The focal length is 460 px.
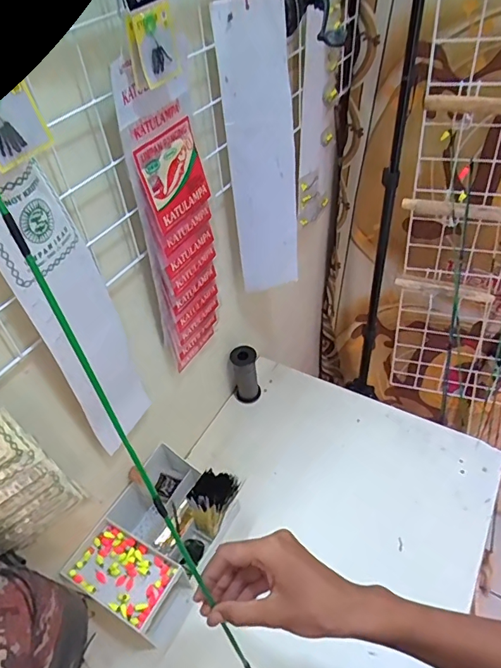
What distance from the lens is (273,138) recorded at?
2.071 feet

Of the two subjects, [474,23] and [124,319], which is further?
[474,23]

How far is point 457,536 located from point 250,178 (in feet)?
2.022

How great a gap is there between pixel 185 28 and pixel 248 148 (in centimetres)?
15.7

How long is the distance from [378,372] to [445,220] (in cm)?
58.7

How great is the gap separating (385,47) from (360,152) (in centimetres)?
17.9

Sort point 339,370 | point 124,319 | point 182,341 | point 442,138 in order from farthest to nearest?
point 339,370, point 442,138, point 182,341, point 124,319

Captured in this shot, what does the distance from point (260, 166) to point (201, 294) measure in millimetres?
198

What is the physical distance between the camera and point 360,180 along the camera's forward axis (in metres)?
0.959

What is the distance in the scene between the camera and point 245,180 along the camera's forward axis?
2.157 ft

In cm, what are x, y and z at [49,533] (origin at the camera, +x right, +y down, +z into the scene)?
(-26.8, 26.5, 61.7)

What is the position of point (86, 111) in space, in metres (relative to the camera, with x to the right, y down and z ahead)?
(-0.154, -0.211, 0.439)

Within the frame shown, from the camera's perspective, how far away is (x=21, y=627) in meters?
0.411

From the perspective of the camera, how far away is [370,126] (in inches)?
35.71

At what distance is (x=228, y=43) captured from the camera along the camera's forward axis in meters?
0.544

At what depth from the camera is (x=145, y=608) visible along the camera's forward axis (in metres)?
0.601

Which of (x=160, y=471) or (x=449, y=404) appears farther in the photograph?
(x=449, y=404)

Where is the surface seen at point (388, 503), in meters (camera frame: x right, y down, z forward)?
(0.220, 0.269, 0.739)

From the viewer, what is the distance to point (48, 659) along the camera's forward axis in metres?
0.482

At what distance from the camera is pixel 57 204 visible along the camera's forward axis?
0.422m

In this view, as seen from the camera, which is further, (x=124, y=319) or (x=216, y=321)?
(x=216, y=321)

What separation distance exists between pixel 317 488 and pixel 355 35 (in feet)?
2.605

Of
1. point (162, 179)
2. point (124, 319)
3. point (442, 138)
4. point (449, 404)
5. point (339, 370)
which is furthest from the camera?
point (339, 370)
